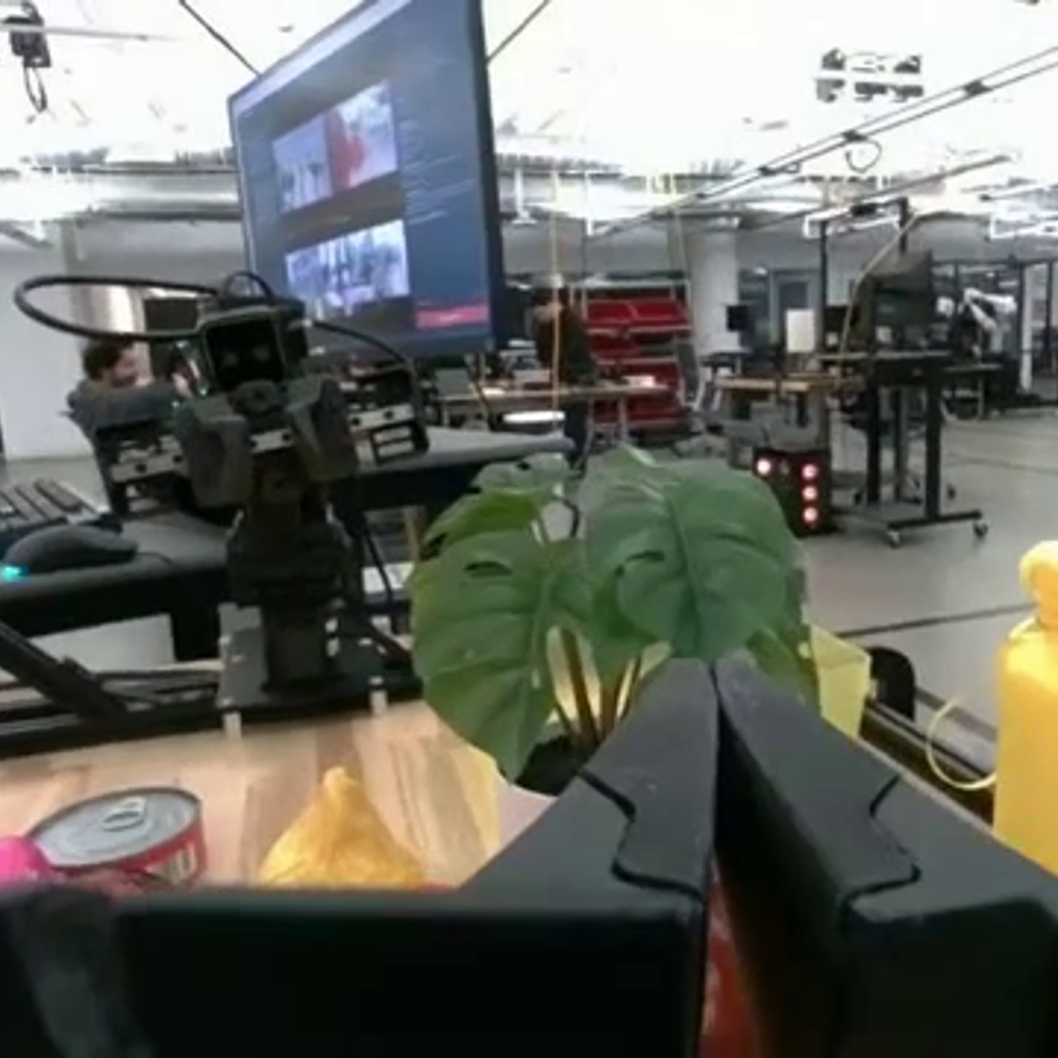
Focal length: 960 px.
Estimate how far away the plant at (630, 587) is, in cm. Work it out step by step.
Actual span ≈ 15.1 cm
Edges: (415, 645), (796, 543)
Apparent span = √((796 - 415)² + (645 - 543)²) = 394 px
Distance from the camera = focal length · actual span / apparent span = 960 · 15.1 / 394 = 36.8 cm
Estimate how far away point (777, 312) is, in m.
6.328
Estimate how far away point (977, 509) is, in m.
5.198
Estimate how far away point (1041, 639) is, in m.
0.402
